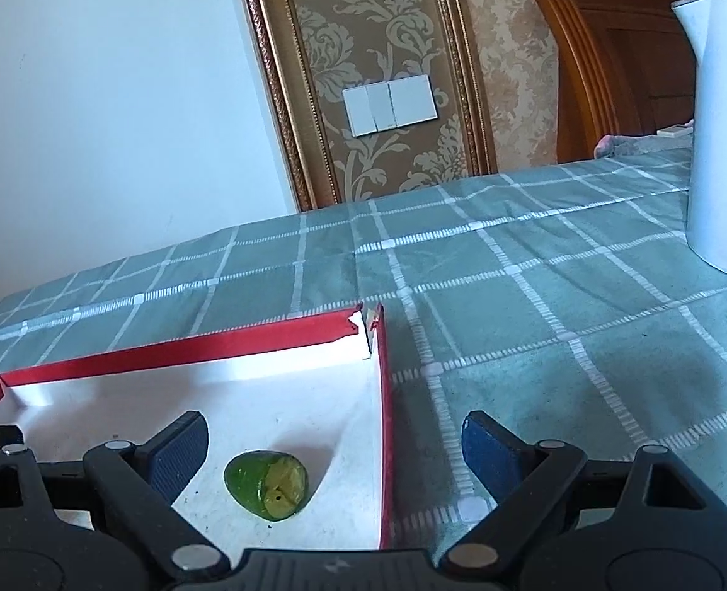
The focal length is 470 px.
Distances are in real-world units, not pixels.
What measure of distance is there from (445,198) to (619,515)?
0.526 m

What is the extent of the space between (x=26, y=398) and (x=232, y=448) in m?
0.218

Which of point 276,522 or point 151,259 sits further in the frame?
point 151,259

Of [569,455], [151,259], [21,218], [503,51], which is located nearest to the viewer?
[569,455]

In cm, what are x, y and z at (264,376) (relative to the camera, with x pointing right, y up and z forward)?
(-6.4, -5.3, 29.8)

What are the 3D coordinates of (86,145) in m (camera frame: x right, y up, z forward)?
(-0.519, 0.288, 0.748)

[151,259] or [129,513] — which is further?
[151,259]

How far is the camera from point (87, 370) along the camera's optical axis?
0.305 meters

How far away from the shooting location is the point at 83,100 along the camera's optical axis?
2.337 ft

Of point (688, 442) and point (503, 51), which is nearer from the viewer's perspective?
point (688, 442)

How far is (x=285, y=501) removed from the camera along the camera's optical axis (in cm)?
19.2

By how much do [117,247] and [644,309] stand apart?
884mm

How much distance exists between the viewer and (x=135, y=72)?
730 millimetres

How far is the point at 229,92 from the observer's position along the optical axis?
0.805 metres

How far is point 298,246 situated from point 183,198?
45.7 cm

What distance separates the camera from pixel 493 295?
1.120ft

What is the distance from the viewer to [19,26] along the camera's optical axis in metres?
0.602

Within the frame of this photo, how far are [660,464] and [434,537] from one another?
0.125 m

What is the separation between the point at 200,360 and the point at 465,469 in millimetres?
185

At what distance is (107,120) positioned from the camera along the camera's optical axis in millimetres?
745

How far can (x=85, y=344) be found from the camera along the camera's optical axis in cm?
40.7

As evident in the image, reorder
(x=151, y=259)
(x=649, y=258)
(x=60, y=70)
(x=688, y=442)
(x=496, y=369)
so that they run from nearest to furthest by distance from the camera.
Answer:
(x=688, y=442) → (x=496, y=369) → (x=649, y=258) → (x=151, y=259) → (x=60, y=70)

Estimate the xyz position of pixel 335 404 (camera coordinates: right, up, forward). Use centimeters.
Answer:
(-1.6, -6.2, 26.4)
